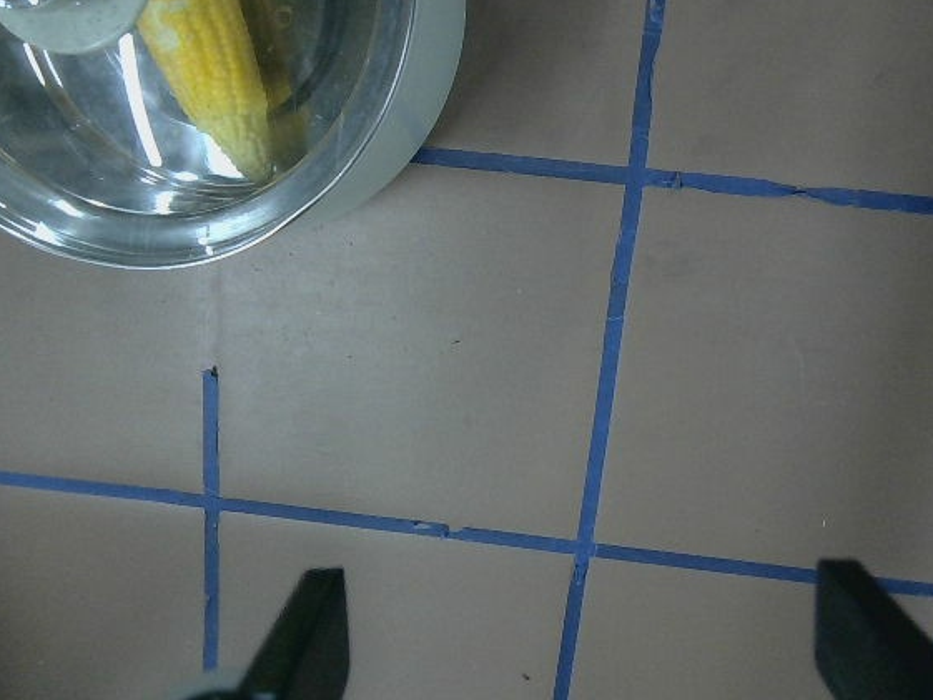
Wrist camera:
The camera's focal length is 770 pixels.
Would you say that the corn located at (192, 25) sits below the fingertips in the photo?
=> no
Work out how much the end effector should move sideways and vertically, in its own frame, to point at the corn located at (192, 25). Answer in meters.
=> 0.159 m left, then 0.160 m up
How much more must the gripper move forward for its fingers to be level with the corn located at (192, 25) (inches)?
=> 8.1 in
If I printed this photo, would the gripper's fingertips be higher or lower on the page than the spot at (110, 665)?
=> higher
